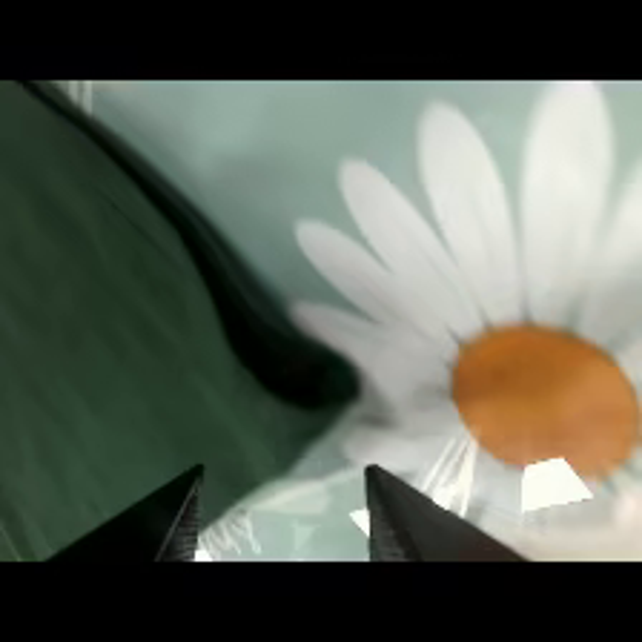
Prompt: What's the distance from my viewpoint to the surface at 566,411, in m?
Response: 0.152 m.

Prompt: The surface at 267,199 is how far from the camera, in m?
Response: 0.169 m.

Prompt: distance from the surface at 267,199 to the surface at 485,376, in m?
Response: 0.071 m.

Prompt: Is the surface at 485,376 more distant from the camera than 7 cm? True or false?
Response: True.

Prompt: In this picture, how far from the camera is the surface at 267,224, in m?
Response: 0.174 m.

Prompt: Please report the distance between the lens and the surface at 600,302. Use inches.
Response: 5.3 in.

